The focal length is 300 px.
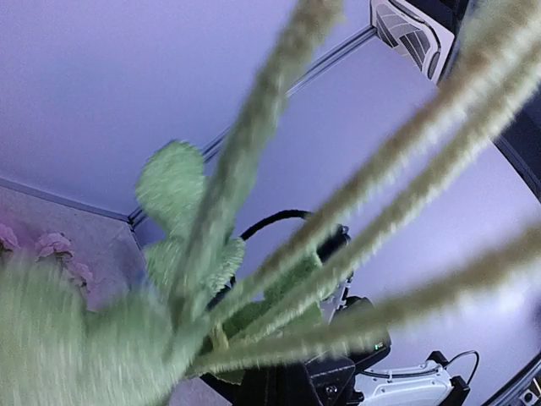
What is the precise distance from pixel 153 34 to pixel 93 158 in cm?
30.3

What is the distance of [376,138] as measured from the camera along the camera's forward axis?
0.73 meters

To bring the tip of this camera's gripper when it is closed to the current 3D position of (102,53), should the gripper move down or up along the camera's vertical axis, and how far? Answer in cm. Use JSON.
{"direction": "up", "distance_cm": 30.9}

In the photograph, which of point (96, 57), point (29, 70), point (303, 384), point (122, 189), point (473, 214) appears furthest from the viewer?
point (122, 189)

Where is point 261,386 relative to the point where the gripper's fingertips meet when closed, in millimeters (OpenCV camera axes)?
(-4, -5, -29)

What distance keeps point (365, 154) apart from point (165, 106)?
495 millimetres

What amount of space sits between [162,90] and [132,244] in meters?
0.41

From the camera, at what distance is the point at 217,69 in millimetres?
619

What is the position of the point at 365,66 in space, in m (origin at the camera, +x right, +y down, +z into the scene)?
(0.275, -0.399, 0.779)

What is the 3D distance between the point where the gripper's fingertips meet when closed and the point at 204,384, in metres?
0.61

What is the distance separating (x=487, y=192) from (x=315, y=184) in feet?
1.49

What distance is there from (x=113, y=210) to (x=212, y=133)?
0.35m

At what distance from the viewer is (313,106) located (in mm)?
799

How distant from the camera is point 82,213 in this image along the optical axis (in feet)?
2.00

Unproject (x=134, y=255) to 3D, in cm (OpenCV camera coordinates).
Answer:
(-35.2, 13.2, 71.0)

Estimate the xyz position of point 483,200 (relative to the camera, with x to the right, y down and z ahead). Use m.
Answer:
(0.535, -0.009, 0.620)

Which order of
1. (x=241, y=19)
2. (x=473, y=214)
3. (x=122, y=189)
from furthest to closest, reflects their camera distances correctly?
(x=122, y=189) > (x=473, y=214) > (x=241, y=19)

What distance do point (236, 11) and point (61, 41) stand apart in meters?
0.34

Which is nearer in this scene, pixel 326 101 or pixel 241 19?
pixel 241 19

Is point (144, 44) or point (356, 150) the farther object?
point (356, 150)

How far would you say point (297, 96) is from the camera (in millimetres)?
822

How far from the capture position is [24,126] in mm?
399

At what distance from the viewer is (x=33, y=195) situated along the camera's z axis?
0.49 meters

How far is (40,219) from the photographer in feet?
1.54

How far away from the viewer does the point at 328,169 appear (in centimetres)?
74.5

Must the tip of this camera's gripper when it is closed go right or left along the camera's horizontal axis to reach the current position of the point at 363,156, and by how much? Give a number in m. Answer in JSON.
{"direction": "right", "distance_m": 0.233}
